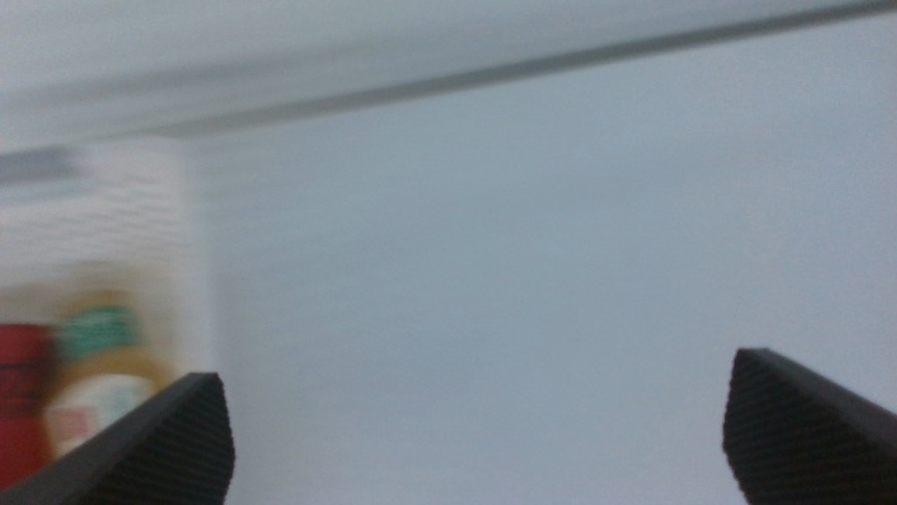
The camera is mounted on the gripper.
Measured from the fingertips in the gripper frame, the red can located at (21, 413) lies 242mm to the left, 143mm down and 199mm forward.
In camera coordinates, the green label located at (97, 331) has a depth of 395mm.
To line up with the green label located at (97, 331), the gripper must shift left.
